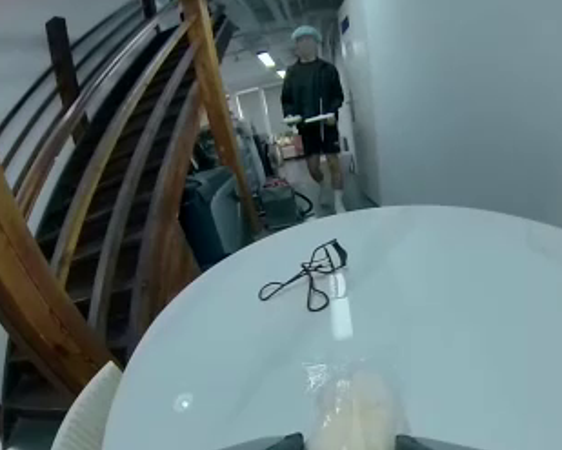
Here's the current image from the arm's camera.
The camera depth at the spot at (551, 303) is 15 cm.
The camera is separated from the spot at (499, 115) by 56 cm.
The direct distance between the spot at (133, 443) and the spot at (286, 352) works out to 14 cm.
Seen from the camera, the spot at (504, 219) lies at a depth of 31 cm.
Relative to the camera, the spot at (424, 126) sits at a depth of 112 cm.
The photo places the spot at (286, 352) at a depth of 21 cm.
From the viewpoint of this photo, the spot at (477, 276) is 22 cm away.
